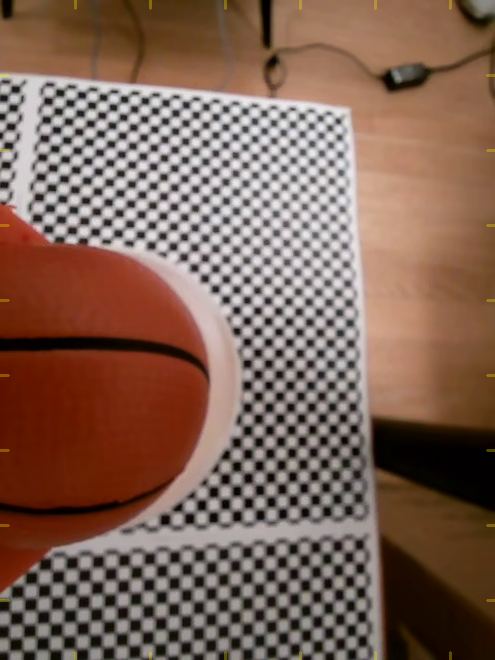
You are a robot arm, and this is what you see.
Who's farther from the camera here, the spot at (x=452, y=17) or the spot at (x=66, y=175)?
The spot at (x=452, y=17).
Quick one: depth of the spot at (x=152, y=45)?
88.4 centimetres.
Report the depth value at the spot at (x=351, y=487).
20.9 centimetres.
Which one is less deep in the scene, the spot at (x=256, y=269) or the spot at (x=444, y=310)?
The spot at (x=256, y=269).
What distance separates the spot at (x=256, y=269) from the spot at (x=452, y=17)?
137.5 centimetres.
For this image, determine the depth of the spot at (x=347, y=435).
21.3 centimetres.
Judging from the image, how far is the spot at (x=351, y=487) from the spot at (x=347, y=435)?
2.9 centimetres.
